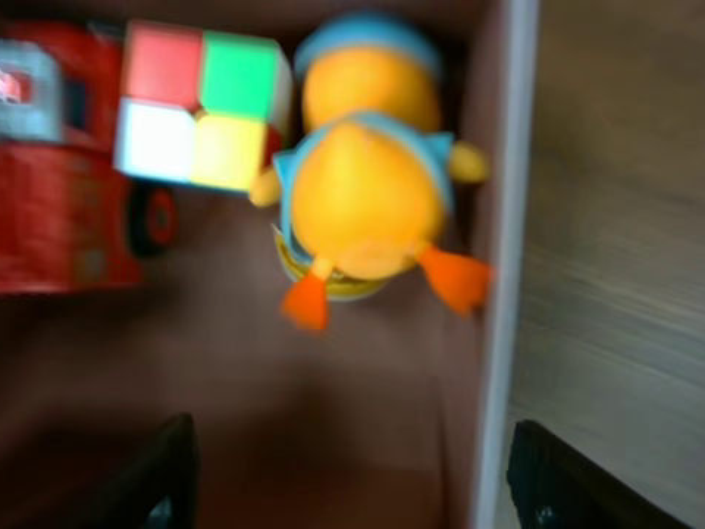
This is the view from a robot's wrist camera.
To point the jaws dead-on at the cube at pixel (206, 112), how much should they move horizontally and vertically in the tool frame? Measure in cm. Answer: The gripper should go 5.3 centimetres to the left and 5.1 centimetres up.
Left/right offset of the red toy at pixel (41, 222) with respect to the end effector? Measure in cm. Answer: From here, 10.3 centimetres to the left.
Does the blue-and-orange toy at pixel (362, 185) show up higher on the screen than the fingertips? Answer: Yes.
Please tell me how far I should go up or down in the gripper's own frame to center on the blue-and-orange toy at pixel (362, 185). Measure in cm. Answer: Move 3.7 centimetres up.
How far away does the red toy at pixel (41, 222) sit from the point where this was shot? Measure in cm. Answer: Depth: 15.1 centimetres.
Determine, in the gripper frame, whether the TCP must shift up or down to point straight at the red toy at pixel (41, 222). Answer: It's up in the gripper's frame.
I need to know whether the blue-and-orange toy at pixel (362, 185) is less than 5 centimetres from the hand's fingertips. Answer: no
